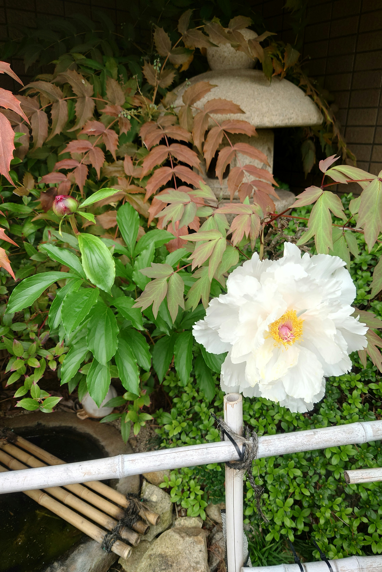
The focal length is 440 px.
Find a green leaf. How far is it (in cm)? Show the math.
Location: (33, 289)
Endpoints: (7, 307), (67, 272)
Span in the image = sqrt((67 - 7)**2 + (307 - 272)**2) = 69 px
True span ~ 9.8 cm
Distance from the camera = focal length * true span / span in the image = 440 * 9.8 / 69 = 62.5 cm
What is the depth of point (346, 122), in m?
1.17
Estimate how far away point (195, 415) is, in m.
0.93
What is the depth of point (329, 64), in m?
1.19
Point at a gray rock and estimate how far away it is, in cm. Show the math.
Location: (157, 507)
Endpoints: (153, 484), (161, 532)
Span in the image = sqrt((161 - 153)**2 + (532 - 484)**2) = 49 px
True span ~ 9.2 cm
Distance from the camera = focal length * true span / span in the image = 440 * 9.2 / 49 = 82.6 cm
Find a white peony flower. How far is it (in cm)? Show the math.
Location: (284, 326)
Endpoints: (220, 383), (347, 271)
Span in the image = sqrt((347 - 220)**2 + (383 - 271)**2) = 169 px
True span ~ 17.6 cm
Distance from the camera = focal length * true span / span in the image = 440 * 17.6 / 169 = 45.8 cm
